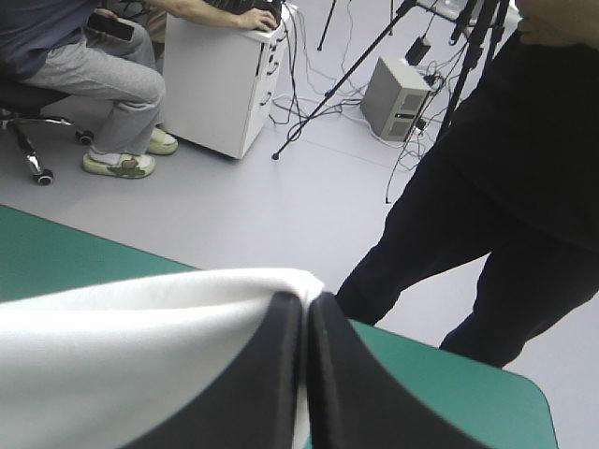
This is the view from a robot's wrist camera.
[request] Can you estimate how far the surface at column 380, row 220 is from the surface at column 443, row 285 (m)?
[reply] 0.37
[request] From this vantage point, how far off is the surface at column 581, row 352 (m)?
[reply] 1.60
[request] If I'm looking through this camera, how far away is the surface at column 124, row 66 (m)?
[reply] 1.37
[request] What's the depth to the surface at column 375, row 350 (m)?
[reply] 0.60
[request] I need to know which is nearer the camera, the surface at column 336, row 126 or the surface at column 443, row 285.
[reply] surface at column 443, row 285
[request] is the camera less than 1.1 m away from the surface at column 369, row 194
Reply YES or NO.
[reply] NO.
